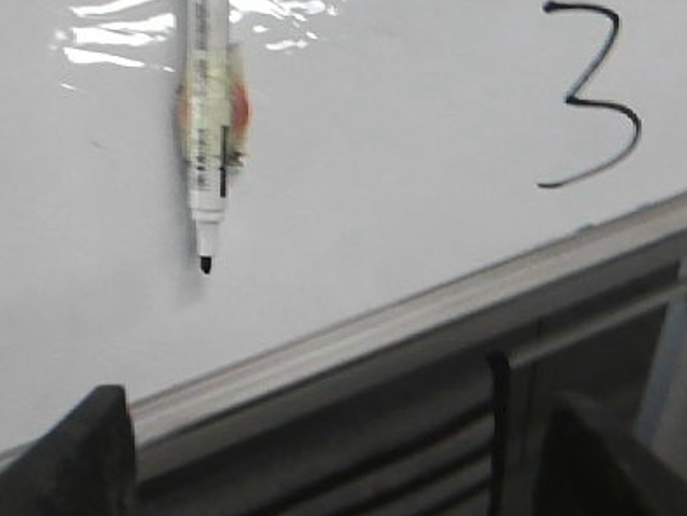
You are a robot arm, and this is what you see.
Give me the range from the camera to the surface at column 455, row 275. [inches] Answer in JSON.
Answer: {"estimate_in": 16}
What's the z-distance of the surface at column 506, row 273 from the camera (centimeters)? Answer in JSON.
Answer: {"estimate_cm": 41}
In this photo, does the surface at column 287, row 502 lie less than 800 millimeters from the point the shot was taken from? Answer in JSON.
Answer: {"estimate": true}
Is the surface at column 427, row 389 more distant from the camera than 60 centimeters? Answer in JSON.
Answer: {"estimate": false}
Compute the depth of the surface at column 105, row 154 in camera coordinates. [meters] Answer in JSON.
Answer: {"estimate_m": 0.33}
